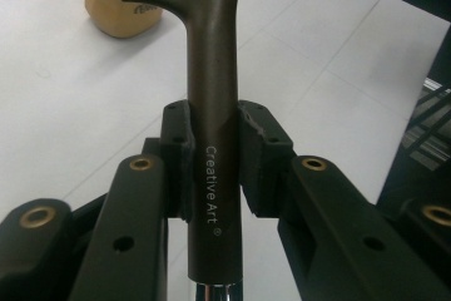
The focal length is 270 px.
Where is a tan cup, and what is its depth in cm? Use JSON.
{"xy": [122, 19], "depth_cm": 27.2}
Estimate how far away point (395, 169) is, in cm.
33.1
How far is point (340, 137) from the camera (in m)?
0.276
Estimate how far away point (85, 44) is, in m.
0.284
